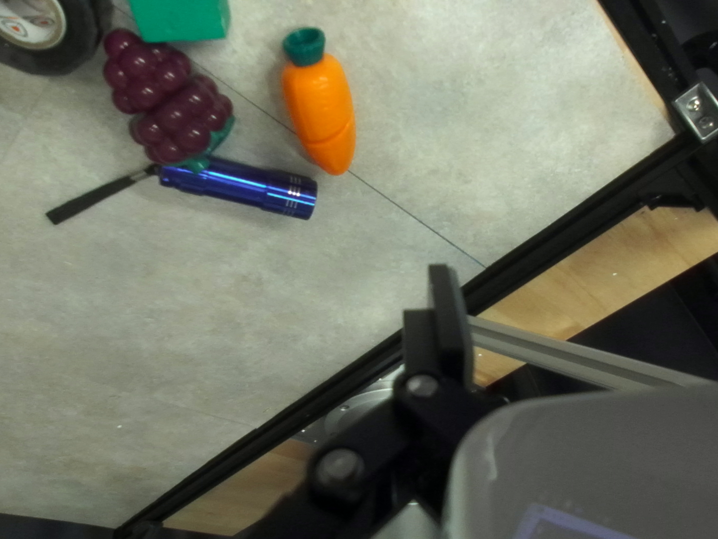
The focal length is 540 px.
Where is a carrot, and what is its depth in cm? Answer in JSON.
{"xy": [316, 89], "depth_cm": 26.5}
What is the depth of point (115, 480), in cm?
59.2
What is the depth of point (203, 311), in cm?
41.5
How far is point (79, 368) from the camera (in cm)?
44.3
